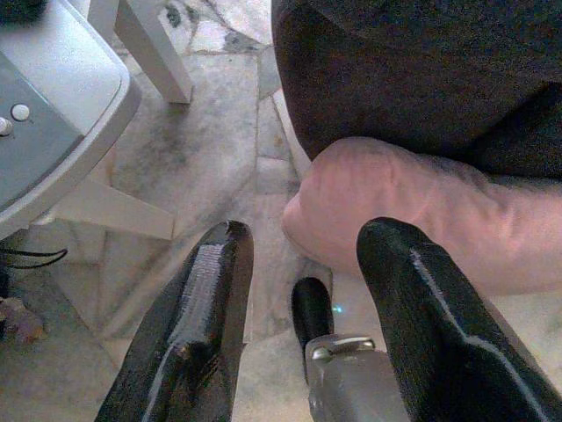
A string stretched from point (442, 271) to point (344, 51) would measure 206 mm.
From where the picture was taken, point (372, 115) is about 330 mm away.
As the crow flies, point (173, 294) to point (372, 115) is 303 mm.
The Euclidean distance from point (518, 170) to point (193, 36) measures 687 mm.
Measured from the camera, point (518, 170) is 386 mm away.
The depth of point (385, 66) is 251 mm.
